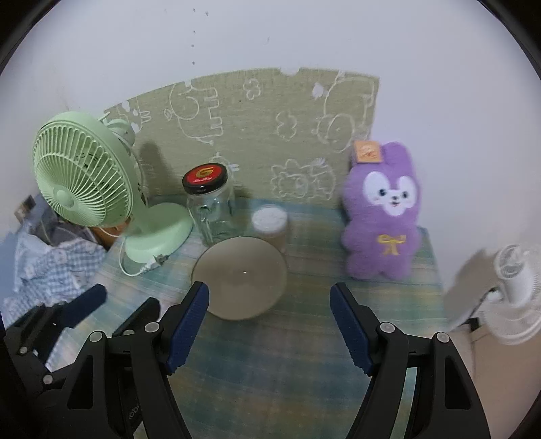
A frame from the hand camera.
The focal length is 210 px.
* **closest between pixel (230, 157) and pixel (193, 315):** Pixel (193, 315)
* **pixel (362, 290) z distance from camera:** 297 millimetres
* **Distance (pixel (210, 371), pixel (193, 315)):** 208 millimetres
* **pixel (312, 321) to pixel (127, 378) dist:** 255 millimetres
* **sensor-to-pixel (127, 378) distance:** 59 millimetres
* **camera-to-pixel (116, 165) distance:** 197 millimetres
